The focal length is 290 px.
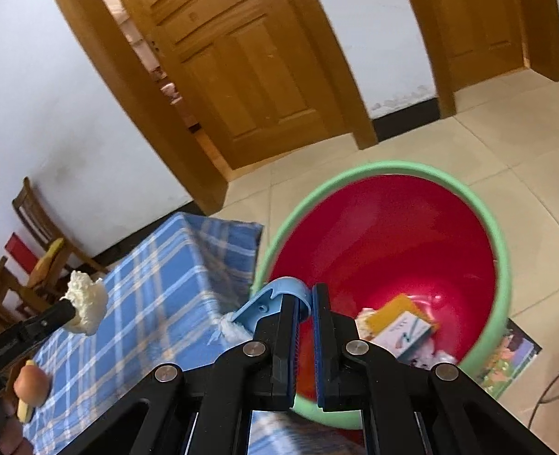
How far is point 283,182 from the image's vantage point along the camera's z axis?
1413 millimetres

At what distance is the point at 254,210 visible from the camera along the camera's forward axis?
137.5cm

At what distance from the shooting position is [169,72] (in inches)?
52.70

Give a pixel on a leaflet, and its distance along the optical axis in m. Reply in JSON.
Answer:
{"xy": [505, 359], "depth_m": 0.284}

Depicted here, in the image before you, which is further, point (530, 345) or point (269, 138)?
point (269, 138)

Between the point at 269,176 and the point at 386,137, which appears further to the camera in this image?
the point at 269,176

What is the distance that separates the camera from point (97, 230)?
1644 mm

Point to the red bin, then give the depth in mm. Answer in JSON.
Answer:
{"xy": [387, 239], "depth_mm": 343}

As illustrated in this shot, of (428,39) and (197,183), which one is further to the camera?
(197,183)

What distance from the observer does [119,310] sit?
0.345 metres

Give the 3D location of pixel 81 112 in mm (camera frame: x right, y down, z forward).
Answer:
(-1020, -560, 1105)

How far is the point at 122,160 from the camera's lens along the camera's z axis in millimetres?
1317

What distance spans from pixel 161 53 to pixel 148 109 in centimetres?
39.8

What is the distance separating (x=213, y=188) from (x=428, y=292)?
1316mm

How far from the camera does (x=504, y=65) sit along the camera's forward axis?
1.093 m

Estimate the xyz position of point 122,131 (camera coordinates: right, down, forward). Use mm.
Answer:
(-788, -458, 1204)

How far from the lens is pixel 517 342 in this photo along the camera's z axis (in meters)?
0.286

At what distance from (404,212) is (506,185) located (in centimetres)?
78.4

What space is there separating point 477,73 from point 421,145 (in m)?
0.711
